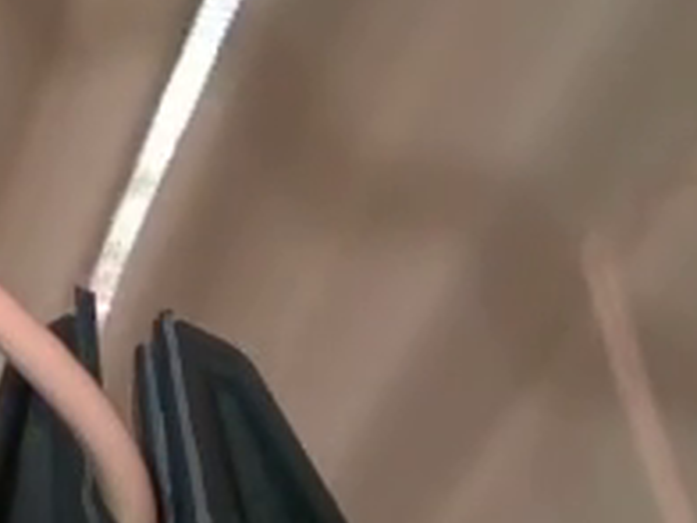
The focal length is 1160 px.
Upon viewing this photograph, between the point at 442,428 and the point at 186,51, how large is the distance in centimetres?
25.7

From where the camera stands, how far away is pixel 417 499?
71.7 centimetres

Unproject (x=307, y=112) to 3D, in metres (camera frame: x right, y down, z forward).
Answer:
(-0.024, -0.077, 0.634)

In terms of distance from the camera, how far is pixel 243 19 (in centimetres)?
61.8

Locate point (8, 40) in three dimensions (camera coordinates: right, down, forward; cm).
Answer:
(-18.9, -12.6, 64.3)

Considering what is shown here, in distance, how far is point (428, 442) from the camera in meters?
0.697

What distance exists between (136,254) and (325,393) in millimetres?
139

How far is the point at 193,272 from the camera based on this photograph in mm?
691

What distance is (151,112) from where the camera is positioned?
65.1 cm

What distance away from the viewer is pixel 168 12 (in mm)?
624

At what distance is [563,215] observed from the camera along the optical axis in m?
0.624

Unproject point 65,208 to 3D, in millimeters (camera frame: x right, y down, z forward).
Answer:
(-168, -34, 687)

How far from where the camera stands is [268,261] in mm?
676

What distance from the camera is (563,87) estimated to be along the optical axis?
1.965 feet

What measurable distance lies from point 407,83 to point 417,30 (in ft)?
0.088

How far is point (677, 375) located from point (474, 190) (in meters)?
0.140

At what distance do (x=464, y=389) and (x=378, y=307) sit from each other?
6.6 centimetres
